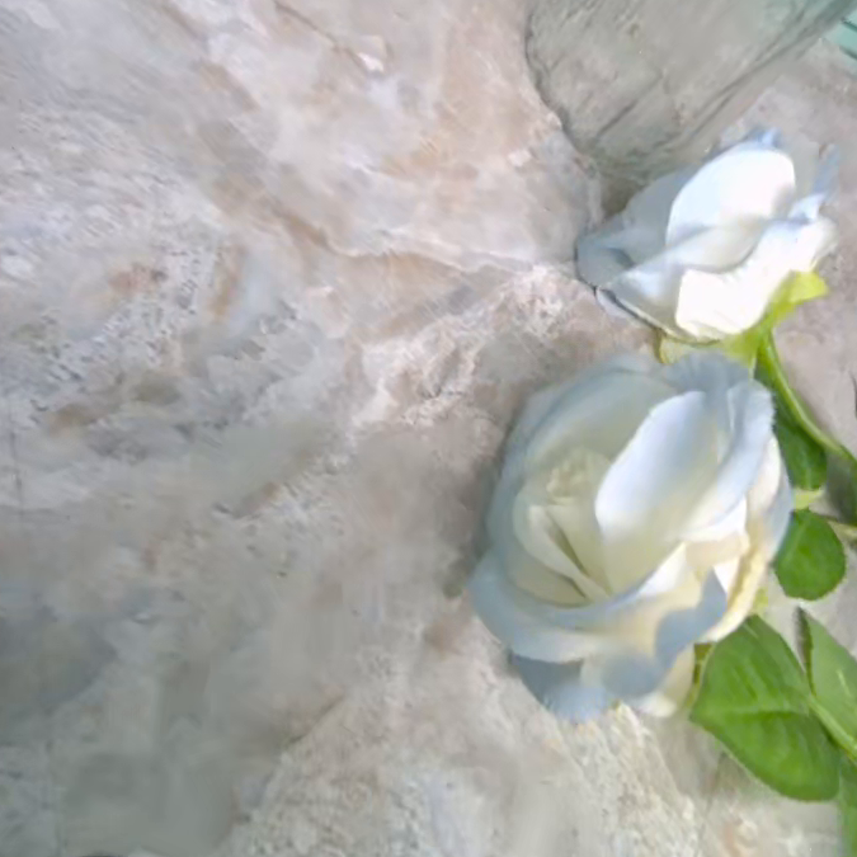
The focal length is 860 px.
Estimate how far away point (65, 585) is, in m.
0.16
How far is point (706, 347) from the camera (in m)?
0.28
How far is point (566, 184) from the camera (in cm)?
29.1
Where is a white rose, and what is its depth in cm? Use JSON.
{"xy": [644, 490], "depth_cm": 18.2}
